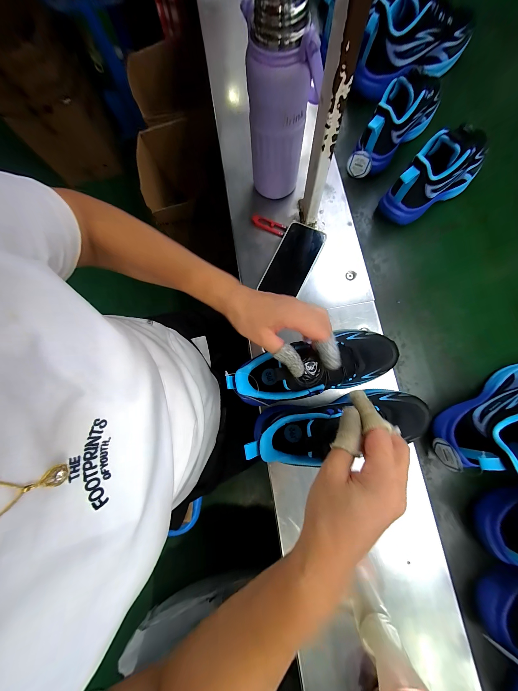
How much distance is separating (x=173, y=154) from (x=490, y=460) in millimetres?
1219

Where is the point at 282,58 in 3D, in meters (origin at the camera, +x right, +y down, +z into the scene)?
(0.028, -0.338, 0.262)

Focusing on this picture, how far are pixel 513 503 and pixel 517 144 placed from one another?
28.58 inches

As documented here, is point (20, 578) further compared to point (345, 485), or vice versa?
point (345, 485)

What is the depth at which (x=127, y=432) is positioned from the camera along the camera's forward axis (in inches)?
7.02

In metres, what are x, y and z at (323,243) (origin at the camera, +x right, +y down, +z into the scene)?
(0.121, -0.190, 0.415)

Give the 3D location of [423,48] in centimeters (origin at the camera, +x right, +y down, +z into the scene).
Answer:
(33.6, -60.9, 45.5)

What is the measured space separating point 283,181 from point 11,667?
0.580 m

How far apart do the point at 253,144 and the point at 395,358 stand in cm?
43.0

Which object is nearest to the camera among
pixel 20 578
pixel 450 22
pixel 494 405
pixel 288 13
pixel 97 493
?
pixel 20 578

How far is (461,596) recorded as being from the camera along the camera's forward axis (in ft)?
1.114

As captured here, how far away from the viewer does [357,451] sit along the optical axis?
190 mm

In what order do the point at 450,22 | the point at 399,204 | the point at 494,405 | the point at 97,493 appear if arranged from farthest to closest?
the point at 450,22, the point at 399,204, the point at 494,405, the point at 97,493

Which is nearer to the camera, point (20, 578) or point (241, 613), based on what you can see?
point (20, 578)

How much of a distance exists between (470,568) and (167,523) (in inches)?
18.52

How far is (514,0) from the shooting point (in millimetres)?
544

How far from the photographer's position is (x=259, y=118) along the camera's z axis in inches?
13.15

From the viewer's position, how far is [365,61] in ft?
1.523

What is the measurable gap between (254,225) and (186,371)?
328mm

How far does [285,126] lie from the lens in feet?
1.063

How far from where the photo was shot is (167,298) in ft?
1.518

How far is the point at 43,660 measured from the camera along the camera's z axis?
0.111 meters

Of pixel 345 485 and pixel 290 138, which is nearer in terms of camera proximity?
pixel 345 485
